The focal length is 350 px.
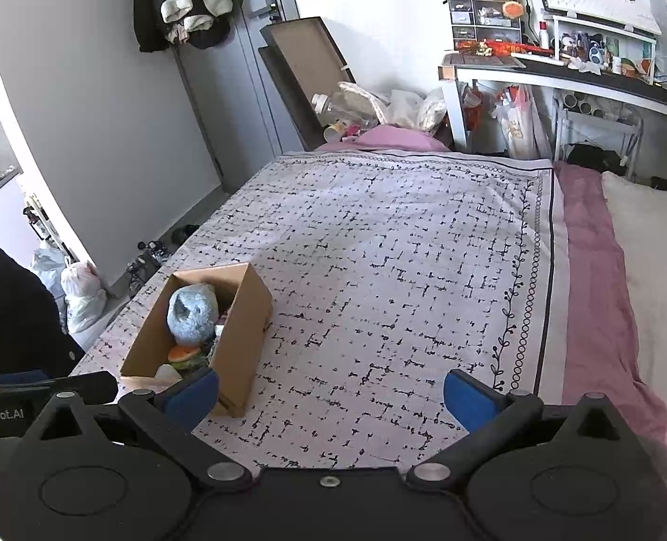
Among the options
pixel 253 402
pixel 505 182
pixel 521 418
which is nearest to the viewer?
pixel 521 418

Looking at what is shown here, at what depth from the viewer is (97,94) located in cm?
116.2

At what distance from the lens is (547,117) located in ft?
3.254

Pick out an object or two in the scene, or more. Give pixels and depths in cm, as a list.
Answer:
- fluffy blue-grey plush [191,311]: 47.6 cm
- cluttered white desk [569,70]: 62.7 cm
- patterned bedspread [390,277]: 52.9 cm
- orange fruit-shaped toy [184,353]: 47.4 cm
- brown cardboard box [245,333]: 44.5 cm

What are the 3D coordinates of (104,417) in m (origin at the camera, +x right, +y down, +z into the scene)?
(-0.057, 0.036, 0.068)

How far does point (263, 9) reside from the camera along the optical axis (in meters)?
1.156

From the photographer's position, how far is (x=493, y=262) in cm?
50.8

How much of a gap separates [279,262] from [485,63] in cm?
68.7

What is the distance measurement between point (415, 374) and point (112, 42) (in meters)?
1.788

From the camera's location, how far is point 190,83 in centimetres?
159.8

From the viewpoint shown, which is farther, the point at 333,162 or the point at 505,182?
the point at 333,162

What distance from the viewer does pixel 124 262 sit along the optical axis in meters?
1.503

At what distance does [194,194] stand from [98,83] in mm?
860

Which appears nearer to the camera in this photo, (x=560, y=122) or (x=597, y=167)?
(x=597, y=167)

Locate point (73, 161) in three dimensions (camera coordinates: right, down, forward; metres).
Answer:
(-1.122, -0.489, 1.163)

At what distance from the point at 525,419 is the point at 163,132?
75.56 inches

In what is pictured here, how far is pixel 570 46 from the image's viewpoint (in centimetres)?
66.9

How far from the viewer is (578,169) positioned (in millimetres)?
642
